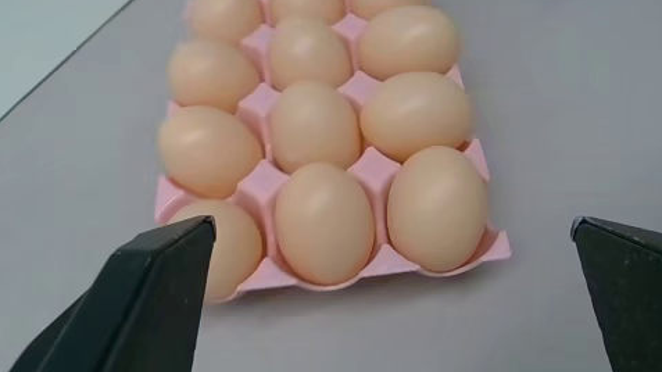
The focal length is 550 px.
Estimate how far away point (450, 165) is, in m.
0.207
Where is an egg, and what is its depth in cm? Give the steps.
Location: (436, 206)
Opposite edges: (437, 147), (437, 271)
Span in the image = 271 - 147 = 124 px
Actual span ≈ 4.8 cm
Distance = focal length · actual span / span in the image = 550 · 4.8 / 124 = 21.3 cm
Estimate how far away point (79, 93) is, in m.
0.309
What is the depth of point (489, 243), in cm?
20.4
